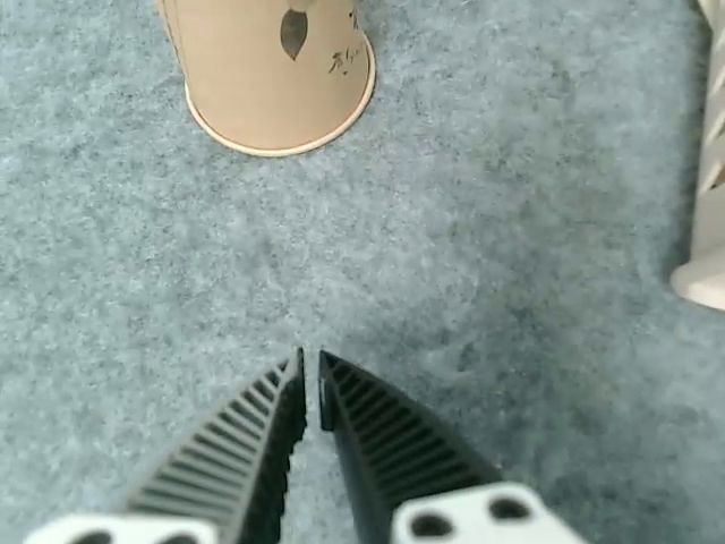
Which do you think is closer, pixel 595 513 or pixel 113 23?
pixel 595 513

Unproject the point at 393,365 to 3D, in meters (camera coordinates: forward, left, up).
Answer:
(0.133, -0.011, -0.026)

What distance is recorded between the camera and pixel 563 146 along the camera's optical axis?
15.1 centimetres

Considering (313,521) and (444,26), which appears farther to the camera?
(444,26)

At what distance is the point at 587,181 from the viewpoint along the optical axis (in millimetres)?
148

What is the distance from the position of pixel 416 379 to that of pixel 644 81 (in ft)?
0.372

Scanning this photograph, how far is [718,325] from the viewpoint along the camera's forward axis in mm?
133

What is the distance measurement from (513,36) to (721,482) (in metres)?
0.135

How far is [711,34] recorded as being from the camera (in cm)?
15.7

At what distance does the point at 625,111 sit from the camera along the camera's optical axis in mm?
153

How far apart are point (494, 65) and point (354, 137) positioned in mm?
49

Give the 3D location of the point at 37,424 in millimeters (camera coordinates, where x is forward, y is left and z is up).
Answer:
(133, 81, -41)

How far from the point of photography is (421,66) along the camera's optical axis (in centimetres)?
16.1

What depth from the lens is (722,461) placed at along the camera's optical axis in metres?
0.124

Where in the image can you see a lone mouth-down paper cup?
(272,67)

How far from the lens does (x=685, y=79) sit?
0.510 feet

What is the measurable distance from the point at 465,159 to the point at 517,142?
16 millimetres
